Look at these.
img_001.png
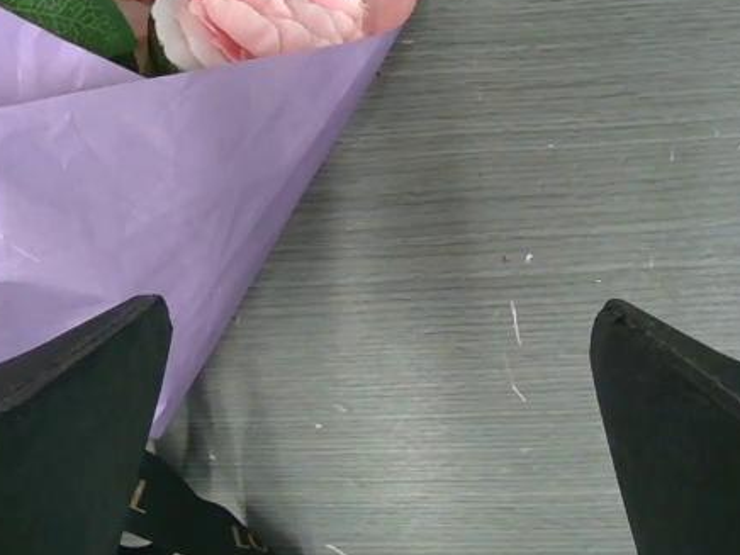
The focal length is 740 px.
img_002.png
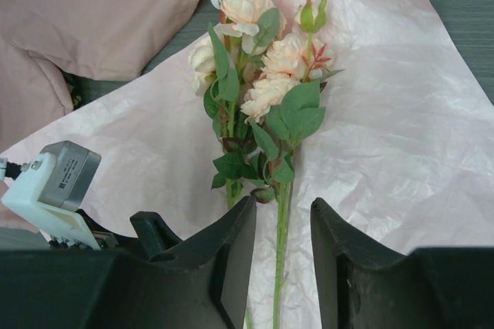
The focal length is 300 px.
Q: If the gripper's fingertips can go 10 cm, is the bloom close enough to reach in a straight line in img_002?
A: no
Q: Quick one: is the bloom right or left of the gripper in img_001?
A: left
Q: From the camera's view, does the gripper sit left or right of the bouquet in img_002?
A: right
